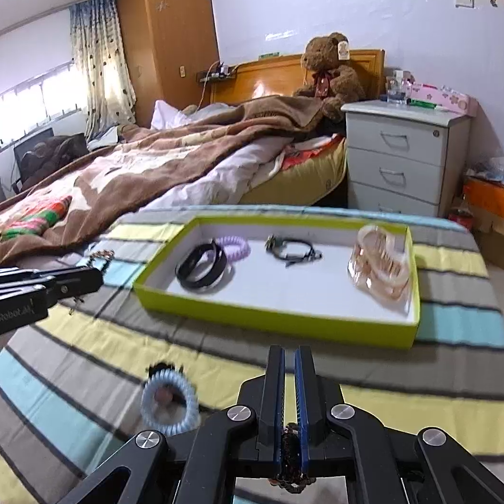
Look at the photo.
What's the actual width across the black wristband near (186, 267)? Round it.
0.06 m
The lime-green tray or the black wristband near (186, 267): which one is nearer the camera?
the lime-green tray
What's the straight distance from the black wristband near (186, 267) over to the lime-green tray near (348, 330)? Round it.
0.20 m
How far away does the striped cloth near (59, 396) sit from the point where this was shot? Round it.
0.21 m
